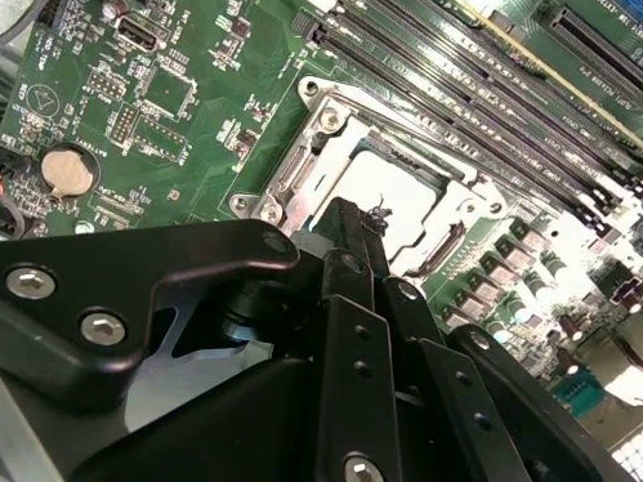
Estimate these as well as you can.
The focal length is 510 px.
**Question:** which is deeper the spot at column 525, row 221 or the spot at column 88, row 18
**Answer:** the spot at column 525, row 221

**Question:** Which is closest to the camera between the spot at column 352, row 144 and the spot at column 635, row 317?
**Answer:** the spot at column 352, row 144

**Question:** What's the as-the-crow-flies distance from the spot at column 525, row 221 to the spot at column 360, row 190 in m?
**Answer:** 0.077 metres

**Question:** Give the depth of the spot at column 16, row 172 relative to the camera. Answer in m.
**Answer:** 0.202 metres

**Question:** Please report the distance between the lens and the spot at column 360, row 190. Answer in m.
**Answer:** 0.207 metres

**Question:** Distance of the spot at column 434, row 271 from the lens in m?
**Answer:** 0.227 metres

